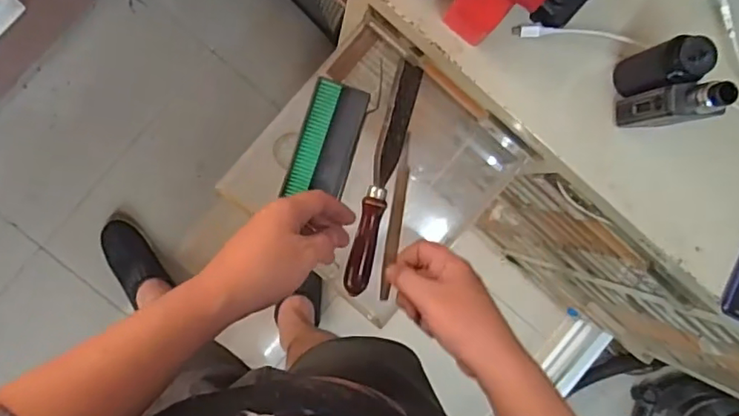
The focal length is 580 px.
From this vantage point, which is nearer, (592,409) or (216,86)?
(216,86)

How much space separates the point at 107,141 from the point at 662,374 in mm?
1520

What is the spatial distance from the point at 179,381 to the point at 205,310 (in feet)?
0.739

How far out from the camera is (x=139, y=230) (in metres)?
1.343

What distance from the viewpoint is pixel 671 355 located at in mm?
974

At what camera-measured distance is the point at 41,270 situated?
132.2 cm

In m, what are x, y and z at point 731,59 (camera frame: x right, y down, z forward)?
(0.340, -0.140, 0.543)

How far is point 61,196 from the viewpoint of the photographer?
4.397ft

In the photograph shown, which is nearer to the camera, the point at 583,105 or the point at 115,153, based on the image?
the point at 583,105

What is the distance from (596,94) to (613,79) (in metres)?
0.019

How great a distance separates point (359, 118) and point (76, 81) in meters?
0.993

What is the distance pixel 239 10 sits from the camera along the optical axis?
4.409 feet

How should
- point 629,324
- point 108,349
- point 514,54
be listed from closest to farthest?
1. point 108,349
2. point 514,54
3. point 629,324

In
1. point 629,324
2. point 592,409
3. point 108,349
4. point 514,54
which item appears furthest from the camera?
point 592,409

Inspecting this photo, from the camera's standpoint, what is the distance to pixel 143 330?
1.354 feet

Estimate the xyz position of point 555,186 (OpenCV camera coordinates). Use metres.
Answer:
(0.202, -0.024, 0.628)

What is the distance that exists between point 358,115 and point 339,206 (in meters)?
0.131

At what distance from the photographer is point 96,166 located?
53.21 inches

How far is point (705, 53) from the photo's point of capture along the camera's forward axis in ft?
1.490

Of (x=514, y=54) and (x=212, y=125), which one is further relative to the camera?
(x=212, y=125)

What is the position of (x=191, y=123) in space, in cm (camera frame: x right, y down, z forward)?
(-42.7, -20.1, 138.1)

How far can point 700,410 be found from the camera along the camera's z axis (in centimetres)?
150.0

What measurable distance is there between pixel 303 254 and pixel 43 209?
3.611ft
